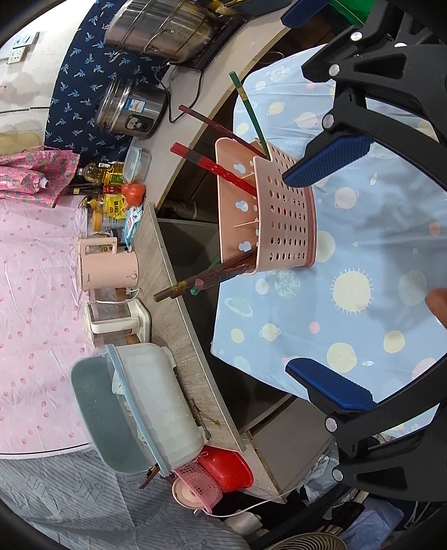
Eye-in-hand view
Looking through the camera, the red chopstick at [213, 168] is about 9.7 in away.
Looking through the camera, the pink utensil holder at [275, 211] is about 9.4 in away.
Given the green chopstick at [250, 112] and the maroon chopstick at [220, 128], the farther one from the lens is the maroon chopstick.
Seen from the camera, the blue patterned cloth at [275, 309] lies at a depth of 14.9 in.
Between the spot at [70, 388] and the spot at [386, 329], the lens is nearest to the spot at [386, 329].
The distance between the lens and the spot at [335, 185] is 10.7 in.
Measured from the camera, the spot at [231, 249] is 11.0 in away.
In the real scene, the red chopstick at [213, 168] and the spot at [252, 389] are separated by 33.4 in, point to point.
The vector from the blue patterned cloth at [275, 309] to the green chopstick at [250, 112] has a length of 12.6 in.
